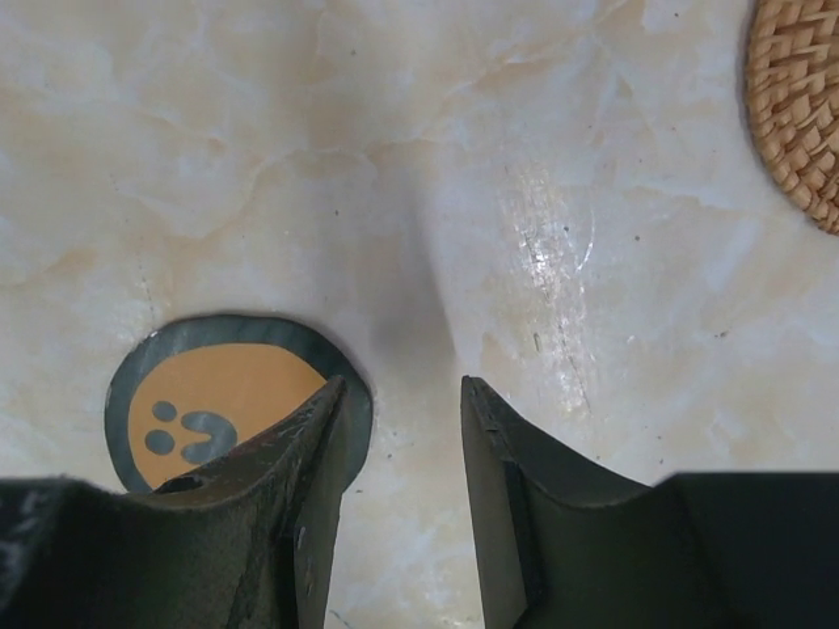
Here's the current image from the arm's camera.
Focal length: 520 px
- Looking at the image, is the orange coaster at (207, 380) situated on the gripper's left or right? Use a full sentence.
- Compared with the jaws, the orange coaster at (207, 380) is off to the left.
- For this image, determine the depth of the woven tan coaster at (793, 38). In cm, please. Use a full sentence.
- The estimated depth of the woven tan coaster at (793, 38) from the camera is 13.6 centimetres.
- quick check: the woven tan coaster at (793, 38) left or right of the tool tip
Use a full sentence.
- To line up with the woven tan coaster at (793, 38), the gripper must shift right.
